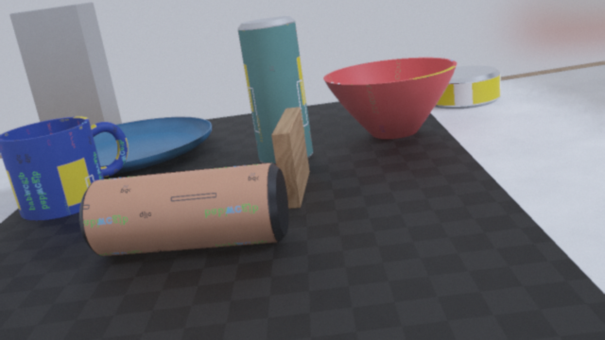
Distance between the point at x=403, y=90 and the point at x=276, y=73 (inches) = 4.6 inches
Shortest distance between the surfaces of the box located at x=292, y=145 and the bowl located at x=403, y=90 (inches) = 2.6 inches
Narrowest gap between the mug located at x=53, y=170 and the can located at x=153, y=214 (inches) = 3.5 inches
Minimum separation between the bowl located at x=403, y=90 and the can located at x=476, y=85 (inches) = 1.6 inches
